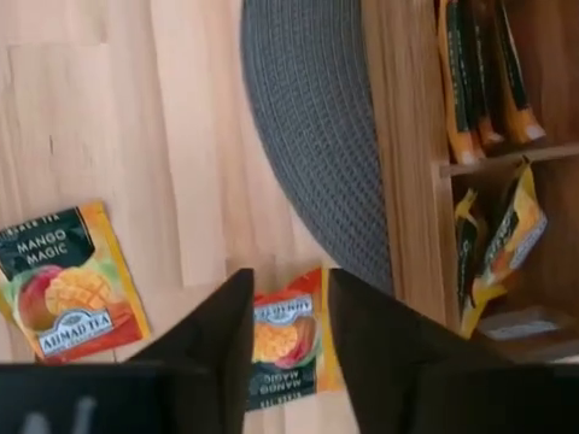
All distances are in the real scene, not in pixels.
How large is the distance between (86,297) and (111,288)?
0.013 m

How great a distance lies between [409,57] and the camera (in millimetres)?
161

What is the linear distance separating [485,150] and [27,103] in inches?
8.08

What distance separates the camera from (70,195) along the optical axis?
18.3 centimetres

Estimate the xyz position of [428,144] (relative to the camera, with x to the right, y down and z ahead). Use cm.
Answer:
(5.4, -2.9, 15.9)

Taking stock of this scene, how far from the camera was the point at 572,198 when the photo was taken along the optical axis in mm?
185

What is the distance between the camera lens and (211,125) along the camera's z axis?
0.193 metres

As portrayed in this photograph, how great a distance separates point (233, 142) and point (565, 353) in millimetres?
170

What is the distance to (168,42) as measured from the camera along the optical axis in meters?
0.185

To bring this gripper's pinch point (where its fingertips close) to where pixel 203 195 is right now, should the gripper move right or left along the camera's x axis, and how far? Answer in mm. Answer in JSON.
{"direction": "left", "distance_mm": 45}

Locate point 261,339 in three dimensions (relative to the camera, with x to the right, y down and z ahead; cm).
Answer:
(-1.5, 6.2, 19.6)

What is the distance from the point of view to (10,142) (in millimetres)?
175

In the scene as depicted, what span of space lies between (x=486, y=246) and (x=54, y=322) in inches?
7.81

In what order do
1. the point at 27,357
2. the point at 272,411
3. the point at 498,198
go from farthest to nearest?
the point at 272,411, the point at 27,357, the point at 498,198

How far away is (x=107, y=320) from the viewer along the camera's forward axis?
0.189 meters

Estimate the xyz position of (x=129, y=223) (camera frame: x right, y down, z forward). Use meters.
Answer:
(-0.080, 0.003, 0.190)

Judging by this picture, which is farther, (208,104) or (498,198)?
(208,104)

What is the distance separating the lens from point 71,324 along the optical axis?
0.596 ft

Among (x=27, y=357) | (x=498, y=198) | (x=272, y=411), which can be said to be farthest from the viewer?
(x=272, y=411)

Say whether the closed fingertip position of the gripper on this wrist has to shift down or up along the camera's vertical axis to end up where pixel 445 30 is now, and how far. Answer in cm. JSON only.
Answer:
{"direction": "up", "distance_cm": 8.4}

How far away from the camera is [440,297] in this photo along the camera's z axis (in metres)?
0.170

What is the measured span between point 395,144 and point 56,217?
16.6 centimetres

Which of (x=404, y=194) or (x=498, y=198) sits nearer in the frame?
(x=498, y=198)

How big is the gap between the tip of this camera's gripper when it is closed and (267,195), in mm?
98

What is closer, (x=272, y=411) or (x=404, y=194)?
(x=404, y=194)

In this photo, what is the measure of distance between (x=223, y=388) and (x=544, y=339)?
16.2cm

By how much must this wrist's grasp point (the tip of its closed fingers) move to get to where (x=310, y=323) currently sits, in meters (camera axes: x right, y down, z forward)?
(0.010, 0.035, 0.093)
